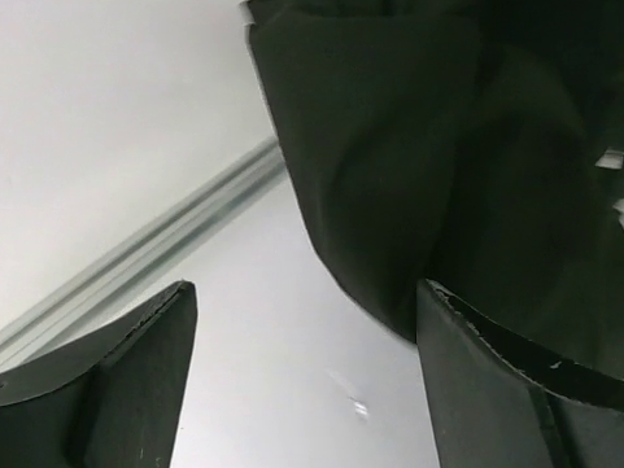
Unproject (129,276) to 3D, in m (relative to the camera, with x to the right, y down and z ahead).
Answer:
(-0.143, 0.033, 0.393)

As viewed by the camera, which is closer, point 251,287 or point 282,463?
point 282,463

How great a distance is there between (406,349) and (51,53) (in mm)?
297

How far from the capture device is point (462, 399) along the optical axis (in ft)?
0.346

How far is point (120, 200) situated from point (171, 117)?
7.8cm

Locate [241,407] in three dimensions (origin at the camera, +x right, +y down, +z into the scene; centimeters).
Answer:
(-4.4, 10.8, 31.4)

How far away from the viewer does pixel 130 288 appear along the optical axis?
394mm

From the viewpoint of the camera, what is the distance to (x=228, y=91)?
0.435 metres

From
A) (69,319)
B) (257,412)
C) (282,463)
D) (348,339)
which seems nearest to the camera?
(282,463)

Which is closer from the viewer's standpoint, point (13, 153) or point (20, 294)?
point (13, 153)

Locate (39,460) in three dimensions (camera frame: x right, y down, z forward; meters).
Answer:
(-0.036, 0.030, 0.065)

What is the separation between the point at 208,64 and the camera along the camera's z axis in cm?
41.0

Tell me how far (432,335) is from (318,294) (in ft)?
0.796

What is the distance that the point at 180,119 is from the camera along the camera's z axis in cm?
40.9

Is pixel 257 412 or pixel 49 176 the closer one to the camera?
pixel 257 412

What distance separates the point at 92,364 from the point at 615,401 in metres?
0.079

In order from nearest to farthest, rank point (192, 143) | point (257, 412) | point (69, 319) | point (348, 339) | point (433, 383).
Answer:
point (433, 383)
point (257, 412)
point (348, 339)
point (69, 319)
point (192, 143)

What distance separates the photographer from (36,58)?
0.314 metres

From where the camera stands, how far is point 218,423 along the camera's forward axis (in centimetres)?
30.8

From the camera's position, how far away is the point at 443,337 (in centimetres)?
12.0

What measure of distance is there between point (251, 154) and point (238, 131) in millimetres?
27

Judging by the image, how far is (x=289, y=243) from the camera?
1.360 feet

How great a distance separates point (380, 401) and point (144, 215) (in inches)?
9.43
